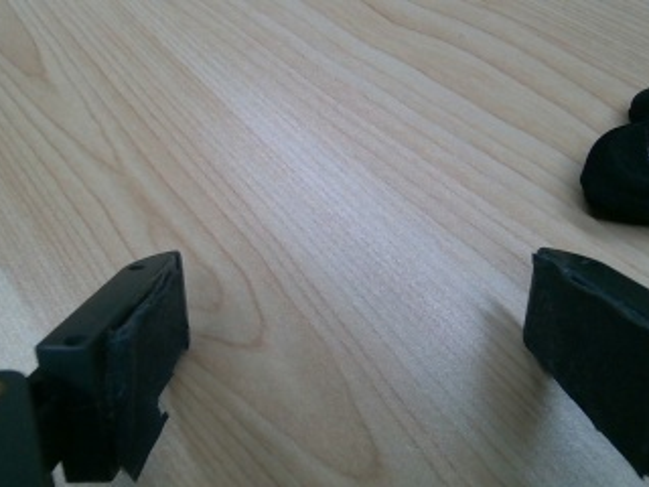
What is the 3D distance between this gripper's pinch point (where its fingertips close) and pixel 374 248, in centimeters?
0.9

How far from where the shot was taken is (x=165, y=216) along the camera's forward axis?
0.384ft

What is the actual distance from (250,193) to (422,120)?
58mm

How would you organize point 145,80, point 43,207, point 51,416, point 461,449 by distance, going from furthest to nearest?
1. point 145,80
2. point 43,207
3. point 461,449
4. point 51,416

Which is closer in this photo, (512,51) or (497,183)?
(497,183)

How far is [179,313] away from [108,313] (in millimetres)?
21

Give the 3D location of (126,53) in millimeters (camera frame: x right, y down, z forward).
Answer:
(-67, -65, 148)

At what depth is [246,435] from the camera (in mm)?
91

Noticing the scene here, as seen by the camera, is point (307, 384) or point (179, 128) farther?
point (179, 128)

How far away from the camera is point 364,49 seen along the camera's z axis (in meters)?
0.151

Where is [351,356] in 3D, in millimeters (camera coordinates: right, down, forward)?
(6, 26, 100)

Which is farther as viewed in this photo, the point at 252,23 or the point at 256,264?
the point at 252,23

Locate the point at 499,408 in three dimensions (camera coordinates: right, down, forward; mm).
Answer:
(38, 36, 95)

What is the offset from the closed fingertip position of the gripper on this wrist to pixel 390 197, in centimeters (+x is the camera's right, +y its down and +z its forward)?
(1.1, -2.1, 0.9)

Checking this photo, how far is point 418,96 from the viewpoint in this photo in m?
0.141

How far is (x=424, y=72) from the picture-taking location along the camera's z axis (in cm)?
14.6

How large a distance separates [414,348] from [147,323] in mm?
59

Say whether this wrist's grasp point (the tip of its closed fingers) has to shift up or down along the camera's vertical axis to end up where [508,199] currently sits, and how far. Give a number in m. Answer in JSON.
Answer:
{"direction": "up", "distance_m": 0.021}

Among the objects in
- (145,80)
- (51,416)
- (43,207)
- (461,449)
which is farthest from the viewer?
(145,80)

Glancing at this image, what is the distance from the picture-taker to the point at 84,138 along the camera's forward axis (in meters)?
0.130

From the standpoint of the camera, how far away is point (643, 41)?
156 mm

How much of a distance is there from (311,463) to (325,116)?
96mm

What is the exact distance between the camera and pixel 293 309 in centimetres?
10.5

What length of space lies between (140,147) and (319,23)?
78mm

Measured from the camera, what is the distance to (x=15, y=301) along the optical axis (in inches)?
4.11

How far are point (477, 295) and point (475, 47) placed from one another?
0.307 feet

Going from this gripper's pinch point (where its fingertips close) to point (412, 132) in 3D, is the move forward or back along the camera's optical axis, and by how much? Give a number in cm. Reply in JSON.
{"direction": "forward", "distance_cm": 2.1}
